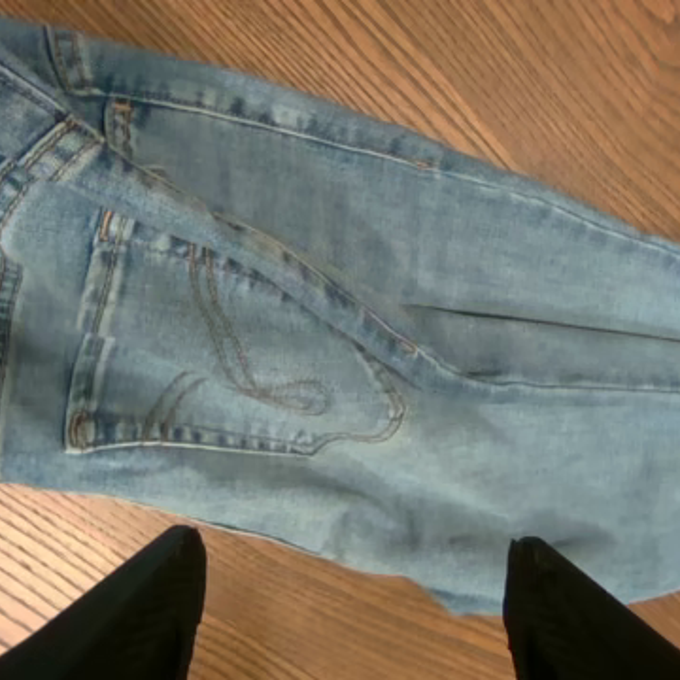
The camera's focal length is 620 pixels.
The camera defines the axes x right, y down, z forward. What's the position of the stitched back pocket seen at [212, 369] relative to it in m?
(-0.066, 0.013, 0.277)
